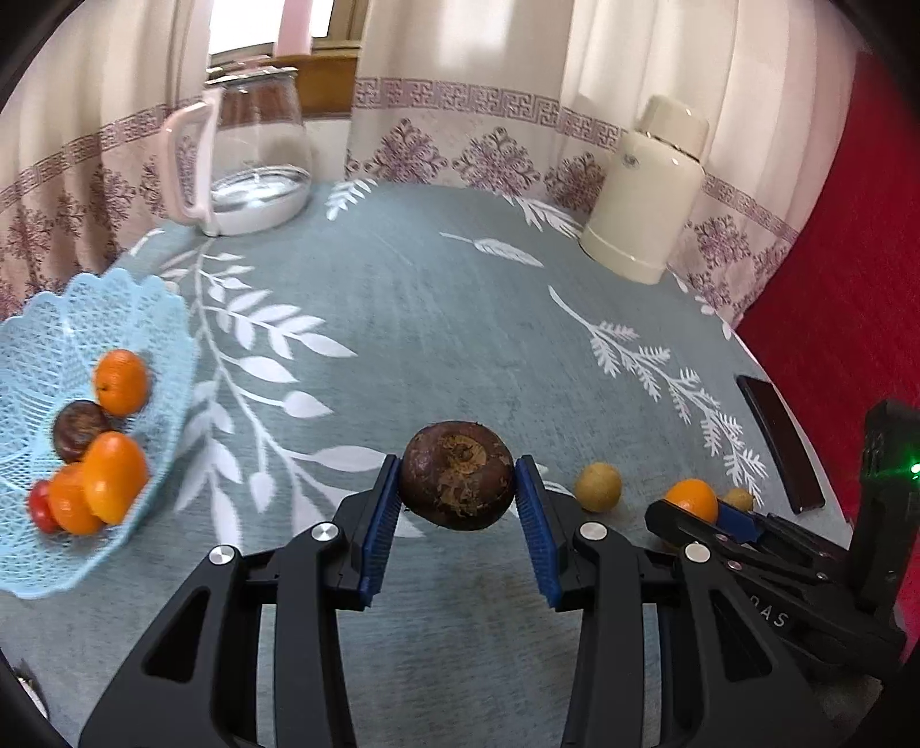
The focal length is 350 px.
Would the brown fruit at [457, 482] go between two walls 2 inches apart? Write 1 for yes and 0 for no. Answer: 1
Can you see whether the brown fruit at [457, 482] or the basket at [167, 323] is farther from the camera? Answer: basket
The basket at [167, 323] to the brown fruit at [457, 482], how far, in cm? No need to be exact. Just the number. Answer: 19
